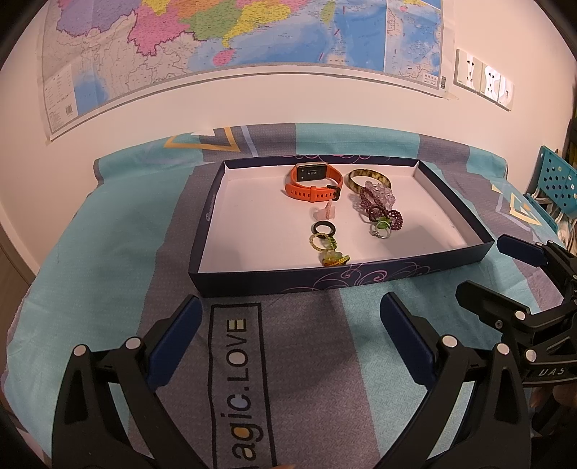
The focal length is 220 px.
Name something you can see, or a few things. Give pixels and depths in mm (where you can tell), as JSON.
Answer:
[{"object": "mottled yellow-brown bangle", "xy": [369, 179]}, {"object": "white floor", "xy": [270, 234], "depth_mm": 216}, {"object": "orange silicone watch", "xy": [313, 180], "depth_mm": 290}, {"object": "green beaded charm", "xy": [330, 252], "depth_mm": 190}, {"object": "black ring", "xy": [324, 228]}]

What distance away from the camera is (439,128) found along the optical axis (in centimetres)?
36.5

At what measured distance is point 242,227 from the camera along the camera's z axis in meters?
0.224

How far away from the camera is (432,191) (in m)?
0.272

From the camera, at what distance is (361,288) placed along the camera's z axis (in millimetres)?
172

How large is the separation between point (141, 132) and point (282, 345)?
44.1 centimetres

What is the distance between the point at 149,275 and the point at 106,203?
0.709ft

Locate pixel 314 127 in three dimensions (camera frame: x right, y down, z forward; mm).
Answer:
(42, -184, 356)

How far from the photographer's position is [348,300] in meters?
0.165

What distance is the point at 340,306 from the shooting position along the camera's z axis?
0.529 feet

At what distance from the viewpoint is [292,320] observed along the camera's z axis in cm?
15.3

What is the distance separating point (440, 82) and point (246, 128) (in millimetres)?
407

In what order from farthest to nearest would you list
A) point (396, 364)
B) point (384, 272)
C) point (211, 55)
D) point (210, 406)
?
point (211, 55), point (384, 272), point (396, 364), point (210, 406)

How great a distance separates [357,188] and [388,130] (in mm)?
202

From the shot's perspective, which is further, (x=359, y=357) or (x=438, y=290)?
(x=438, y=290)

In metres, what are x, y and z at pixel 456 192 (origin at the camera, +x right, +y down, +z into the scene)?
(0.270, -0.066, 0.283)

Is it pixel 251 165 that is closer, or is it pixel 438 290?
pixel 438 290

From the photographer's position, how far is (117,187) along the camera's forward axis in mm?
310
